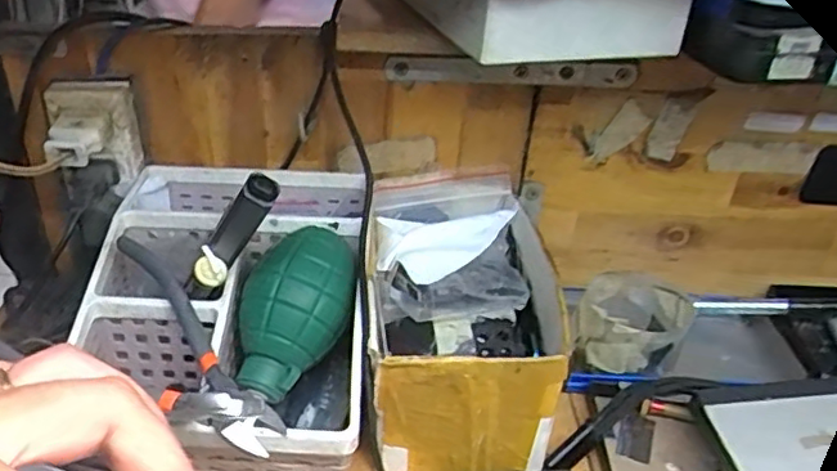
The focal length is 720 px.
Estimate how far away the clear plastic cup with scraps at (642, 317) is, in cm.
47.0
